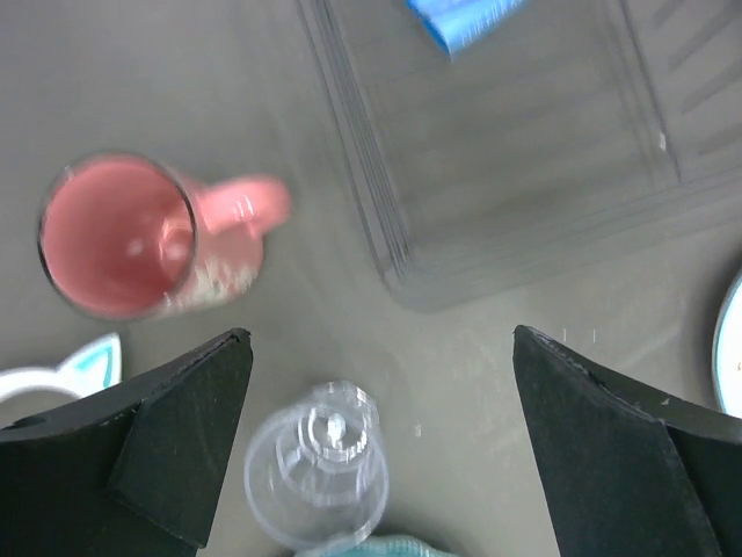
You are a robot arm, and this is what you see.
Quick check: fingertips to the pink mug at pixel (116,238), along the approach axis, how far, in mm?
~107 mm.
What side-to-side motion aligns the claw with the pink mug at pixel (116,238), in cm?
15.7 cm to the left.
